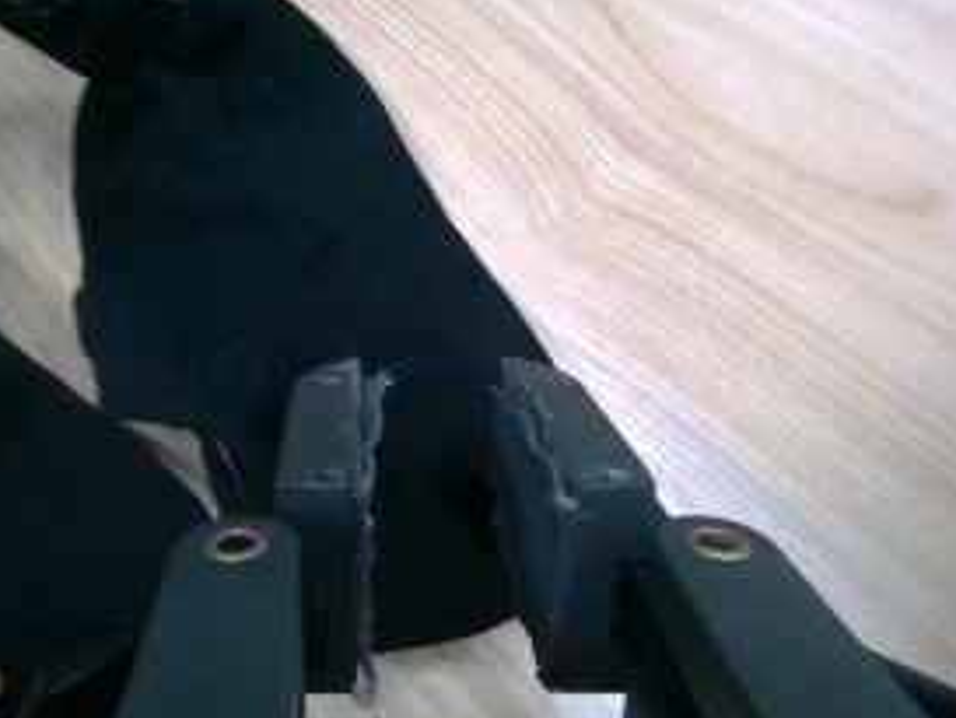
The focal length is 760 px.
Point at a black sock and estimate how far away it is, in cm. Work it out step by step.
Location: (281, 260)
Edges: (162, 422), (452, 231)
Apparent span = sqrt((452 - 162)^2 + (422 - 231)^2) = 347 px
Real span: about 7.4 cm
Distance from the camera = focal length * real span / apparent span = 760 * 7.4 / 347 = 16.2 cm
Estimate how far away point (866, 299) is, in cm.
14.9
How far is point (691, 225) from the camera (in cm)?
16.2
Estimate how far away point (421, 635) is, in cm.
12.0
